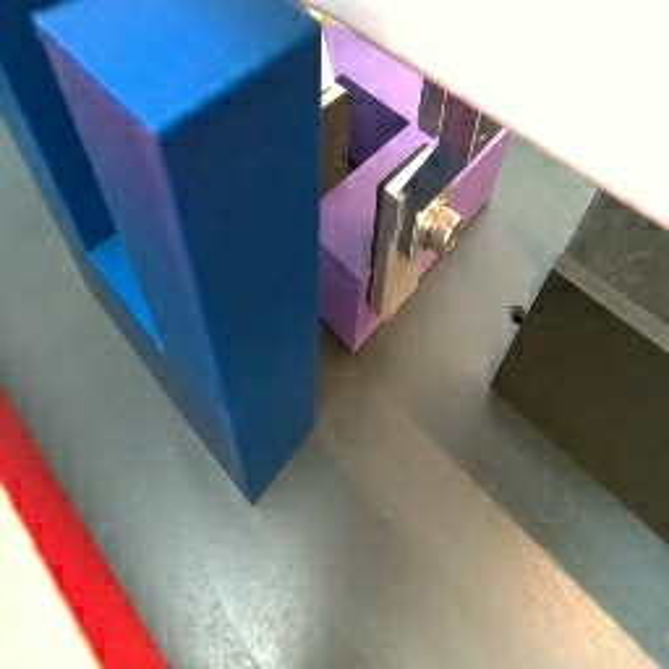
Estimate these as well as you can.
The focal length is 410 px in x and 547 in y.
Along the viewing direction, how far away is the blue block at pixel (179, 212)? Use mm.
Depth: 56 mm.
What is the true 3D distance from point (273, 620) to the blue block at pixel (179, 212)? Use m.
That's roughly 0.094 m.
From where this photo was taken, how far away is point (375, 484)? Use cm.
Roughly 13.4 cm.
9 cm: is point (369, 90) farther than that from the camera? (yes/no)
Yes
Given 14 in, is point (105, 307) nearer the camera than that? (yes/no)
Yes
